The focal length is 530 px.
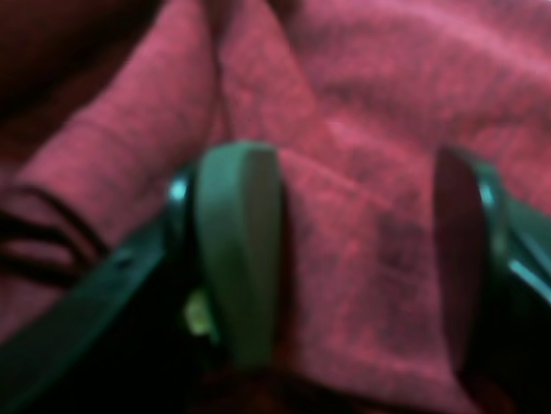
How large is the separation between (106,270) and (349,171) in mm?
59

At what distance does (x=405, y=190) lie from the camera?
0.116 meters

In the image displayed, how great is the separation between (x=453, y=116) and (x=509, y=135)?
0.047 ft

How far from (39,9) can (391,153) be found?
0.342 feet

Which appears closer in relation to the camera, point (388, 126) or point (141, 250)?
point (141, 250)

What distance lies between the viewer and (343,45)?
5.29 inches

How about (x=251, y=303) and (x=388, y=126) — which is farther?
(x=388, y=126)

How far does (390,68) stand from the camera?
12.8cm

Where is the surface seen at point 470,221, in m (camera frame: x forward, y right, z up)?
(0.088, 0.034, -0.003)

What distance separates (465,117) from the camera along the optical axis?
0.123m

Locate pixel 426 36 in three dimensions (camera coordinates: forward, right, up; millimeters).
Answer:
(131, 39, 43)

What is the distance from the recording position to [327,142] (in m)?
0.125

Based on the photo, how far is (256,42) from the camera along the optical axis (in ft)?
0.449

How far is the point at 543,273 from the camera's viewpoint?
0.072m

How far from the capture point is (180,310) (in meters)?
0.090

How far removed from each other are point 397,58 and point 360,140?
24 millimetres

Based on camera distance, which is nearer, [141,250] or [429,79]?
[141,250]

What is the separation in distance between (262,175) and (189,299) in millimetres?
26

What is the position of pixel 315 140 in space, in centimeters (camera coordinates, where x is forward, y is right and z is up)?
(12.5, 1.0, 1.6)

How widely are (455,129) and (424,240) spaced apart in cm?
3.0

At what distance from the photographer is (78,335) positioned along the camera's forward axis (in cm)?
6.9
